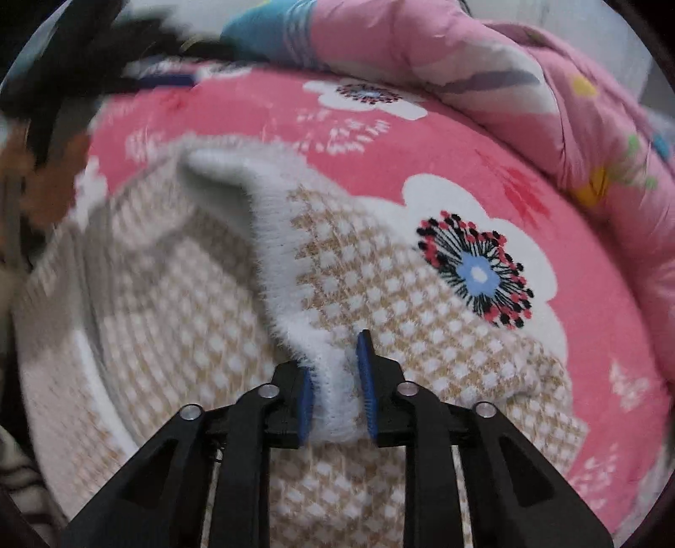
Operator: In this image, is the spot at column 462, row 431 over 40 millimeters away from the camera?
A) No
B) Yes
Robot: B) Yes
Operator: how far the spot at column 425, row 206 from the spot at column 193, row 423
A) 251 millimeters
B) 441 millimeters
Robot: A) 251 millimeters
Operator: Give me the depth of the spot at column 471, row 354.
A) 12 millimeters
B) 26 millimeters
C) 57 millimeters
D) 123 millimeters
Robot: D) 123 millimeters
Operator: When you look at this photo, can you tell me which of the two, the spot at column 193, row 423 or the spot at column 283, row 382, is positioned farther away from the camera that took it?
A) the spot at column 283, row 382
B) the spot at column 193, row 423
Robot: A) the spot at column 283, row 382
